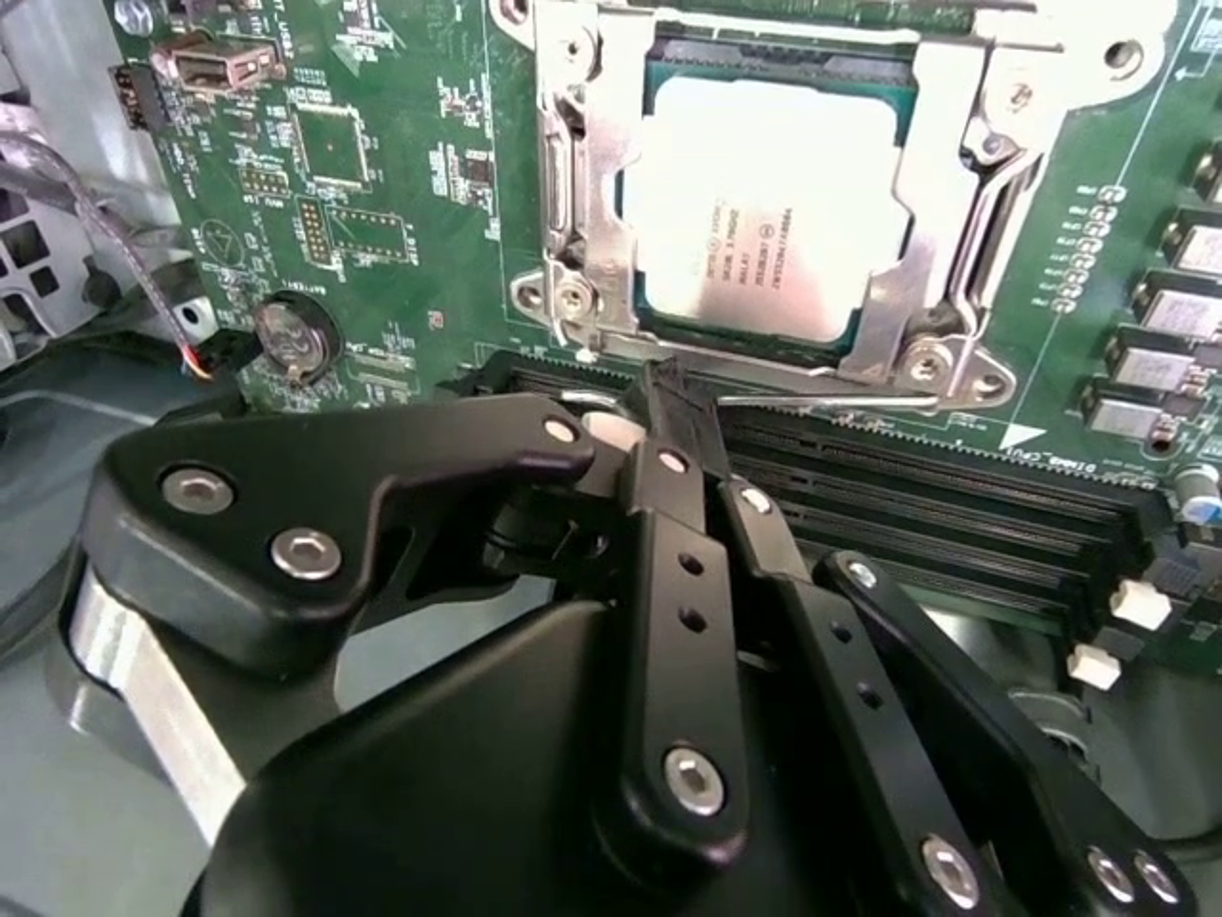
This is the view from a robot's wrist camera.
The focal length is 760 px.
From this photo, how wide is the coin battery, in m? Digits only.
0.022

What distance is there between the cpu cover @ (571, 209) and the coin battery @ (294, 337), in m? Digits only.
0.088

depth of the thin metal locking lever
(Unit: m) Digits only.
0.150

